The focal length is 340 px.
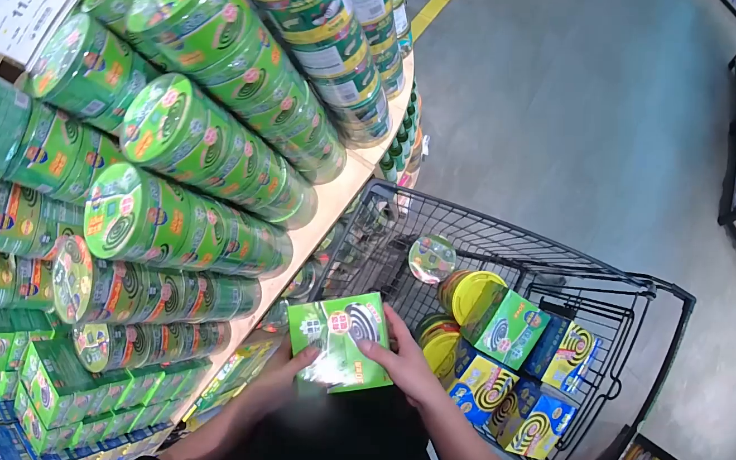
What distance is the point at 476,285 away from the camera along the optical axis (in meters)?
0.73

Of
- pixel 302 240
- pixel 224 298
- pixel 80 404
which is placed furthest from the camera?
pixel 302 240

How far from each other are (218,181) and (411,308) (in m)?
0.72

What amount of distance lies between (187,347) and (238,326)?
183 mm

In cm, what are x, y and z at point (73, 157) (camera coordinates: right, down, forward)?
(-41.4, -11.0, 34.6)

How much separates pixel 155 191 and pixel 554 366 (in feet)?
2.43

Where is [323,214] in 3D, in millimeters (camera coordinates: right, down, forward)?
(-111, -39, 846)

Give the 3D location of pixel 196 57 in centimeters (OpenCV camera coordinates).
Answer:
(-19.6, -21.0, 33.5)

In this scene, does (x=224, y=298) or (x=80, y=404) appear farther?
(x=224, y=298)

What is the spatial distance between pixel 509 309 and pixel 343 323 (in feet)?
1.17

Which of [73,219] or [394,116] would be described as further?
[394,116]

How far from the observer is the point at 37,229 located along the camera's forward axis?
34.9 centimetres

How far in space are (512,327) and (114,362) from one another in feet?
2.48

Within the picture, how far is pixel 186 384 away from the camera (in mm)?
734

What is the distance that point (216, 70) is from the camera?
37.8 cm

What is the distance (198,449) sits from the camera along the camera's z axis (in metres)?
0.35

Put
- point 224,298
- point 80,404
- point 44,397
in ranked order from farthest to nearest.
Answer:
point 224,298, point 80,404, point 44,397

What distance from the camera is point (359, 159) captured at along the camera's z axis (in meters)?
0.86

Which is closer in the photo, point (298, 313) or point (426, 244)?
point (298, 313)

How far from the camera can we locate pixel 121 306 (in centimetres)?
40.3

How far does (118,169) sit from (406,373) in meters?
0.48

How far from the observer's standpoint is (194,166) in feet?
1.38

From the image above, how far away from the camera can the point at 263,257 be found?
2.304 ft
